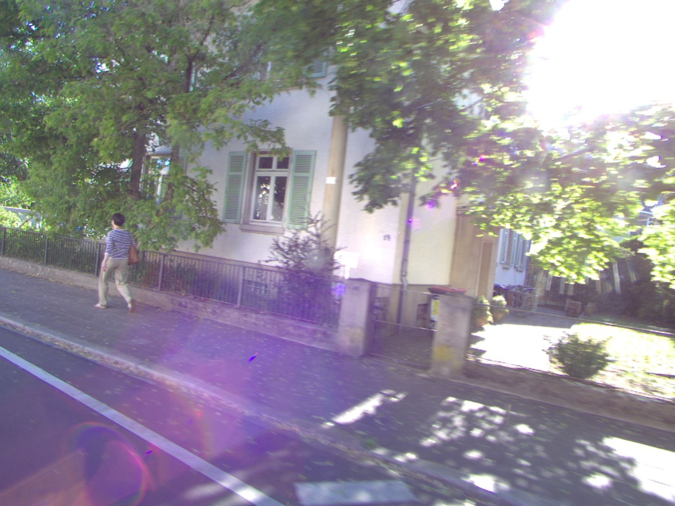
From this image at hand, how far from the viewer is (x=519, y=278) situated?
20.4 metres

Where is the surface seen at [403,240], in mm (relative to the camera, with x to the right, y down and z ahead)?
(1344, -252, 8392)

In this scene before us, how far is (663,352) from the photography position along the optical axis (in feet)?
29.4

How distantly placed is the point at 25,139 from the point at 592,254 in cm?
1021

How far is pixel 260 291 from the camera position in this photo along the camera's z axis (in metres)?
8.48

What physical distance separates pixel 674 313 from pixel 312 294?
14358 millimetres

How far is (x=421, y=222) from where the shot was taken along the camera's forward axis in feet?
30.0

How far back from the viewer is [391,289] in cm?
813

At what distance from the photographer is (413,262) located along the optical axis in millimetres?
9004

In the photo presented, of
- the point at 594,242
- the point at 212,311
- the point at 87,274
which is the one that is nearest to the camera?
the point at 594,242

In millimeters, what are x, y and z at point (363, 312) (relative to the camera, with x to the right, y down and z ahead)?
(397, 869, 6246)

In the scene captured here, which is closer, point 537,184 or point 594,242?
point 537,184

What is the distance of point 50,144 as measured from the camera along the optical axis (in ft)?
26.9

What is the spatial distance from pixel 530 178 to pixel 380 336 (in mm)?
4083

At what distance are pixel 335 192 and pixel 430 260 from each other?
138 inches

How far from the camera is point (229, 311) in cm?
760

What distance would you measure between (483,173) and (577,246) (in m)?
2.57

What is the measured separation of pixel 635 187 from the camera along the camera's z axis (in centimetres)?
431

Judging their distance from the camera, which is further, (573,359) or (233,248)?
(233,248)

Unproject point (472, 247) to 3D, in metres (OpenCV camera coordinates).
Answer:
(3.61, -0.13, 10.90)

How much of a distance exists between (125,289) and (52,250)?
4.79 meters

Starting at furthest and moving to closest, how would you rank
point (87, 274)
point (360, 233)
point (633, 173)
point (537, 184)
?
1. point (87, 274)
2. point (360, 233)
3. point (537, 184)
4. point (633, 173)

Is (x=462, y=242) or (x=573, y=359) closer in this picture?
(x=573, y=359)
